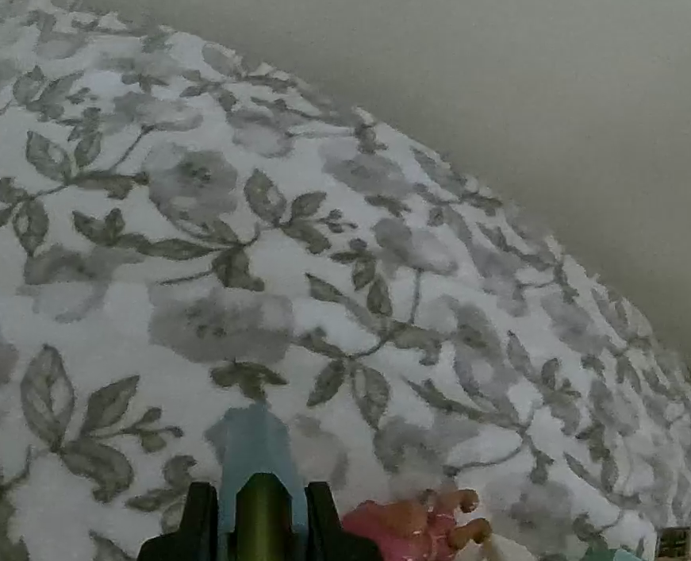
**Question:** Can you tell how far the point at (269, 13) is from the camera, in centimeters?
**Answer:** About 42.4 centimeters.

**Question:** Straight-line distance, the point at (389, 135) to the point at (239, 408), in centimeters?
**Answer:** About 29.8 centimeters.

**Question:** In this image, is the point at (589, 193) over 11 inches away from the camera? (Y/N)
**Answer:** Y.

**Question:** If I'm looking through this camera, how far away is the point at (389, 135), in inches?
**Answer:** About 16.9 inches.

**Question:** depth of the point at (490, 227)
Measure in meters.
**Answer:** About 0.409 meters.

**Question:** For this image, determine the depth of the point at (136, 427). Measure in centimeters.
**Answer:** About 19.3 centimeters.

